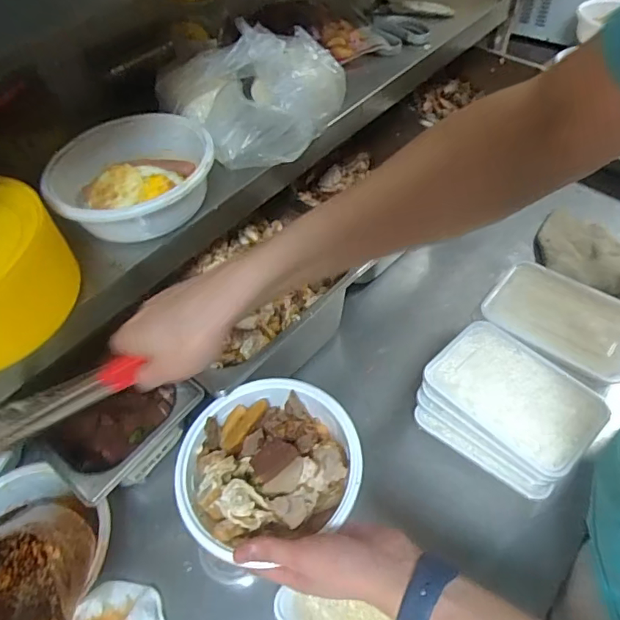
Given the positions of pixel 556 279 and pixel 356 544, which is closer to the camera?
pixel 356 544

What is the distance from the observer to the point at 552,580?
0.498m

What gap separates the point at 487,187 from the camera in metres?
0.326

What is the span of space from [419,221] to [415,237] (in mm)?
13

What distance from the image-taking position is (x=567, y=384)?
20.14 inches

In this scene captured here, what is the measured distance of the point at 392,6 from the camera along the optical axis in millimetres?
809

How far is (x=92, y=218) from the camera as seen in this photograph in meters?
0.447

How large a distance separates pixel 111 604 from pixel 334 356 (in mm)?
382

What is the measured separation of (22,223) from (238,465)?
0.291m

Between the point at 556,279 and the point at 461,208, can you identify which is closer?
the point at 461,208

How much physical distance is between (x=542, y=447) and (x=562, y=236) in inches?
16.51

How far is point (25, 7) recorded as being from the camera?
53.6 centimetres

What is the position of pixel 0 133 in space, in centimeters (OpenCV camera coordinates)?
(-32.7, -18.6, 51.0)

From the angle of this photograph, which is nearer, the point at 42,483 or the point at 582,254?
the point at 42,483

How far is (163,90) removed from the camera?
546 millimetres

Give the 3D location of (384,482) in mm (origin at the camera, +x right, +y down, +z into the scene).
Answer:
(91, 209, 585)

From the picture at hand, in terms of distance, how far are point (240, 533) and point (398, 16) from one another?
77.7 centimetres

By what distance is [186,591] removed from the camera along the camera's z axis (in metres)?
0.505

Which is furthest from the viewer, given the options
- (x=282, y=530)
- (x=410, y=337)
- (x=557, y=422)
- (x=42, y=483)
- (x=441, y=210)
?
(x=410, y=337)

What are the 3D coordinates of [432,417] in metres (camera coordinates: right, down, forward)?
(0.144, 0.127, 0.566)

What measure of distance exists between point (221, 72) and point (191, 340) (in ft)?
1.161

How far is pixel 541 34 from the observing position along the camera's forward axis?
125.5 cm

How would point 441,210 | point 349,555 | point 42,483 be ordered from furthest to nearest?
point 42,483 → point 349,555 → point 441,210
